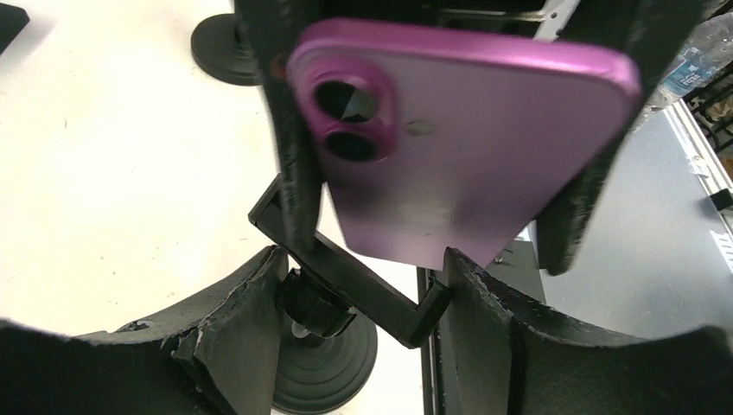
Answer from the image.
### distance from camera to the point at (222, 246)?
approximately 33.2 centimeters

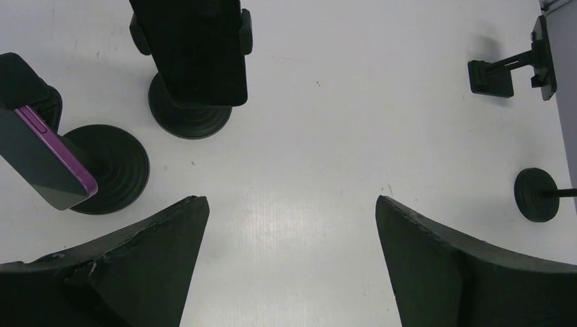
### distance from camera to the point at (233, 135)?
approximately 43.8 centimeters

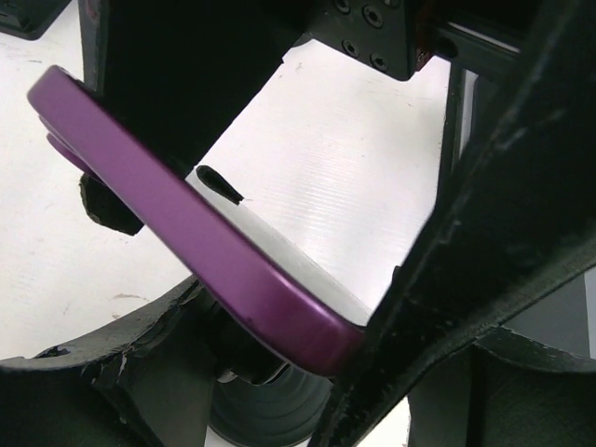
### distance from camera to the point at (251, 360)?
approximately 11.1 centimeters

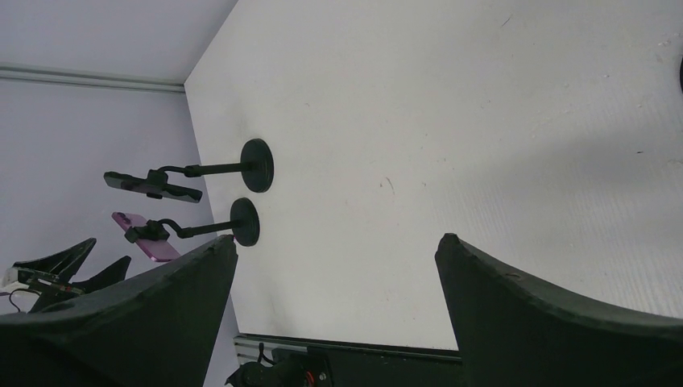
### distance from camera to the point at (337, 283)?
approximately 59.0 centimeters

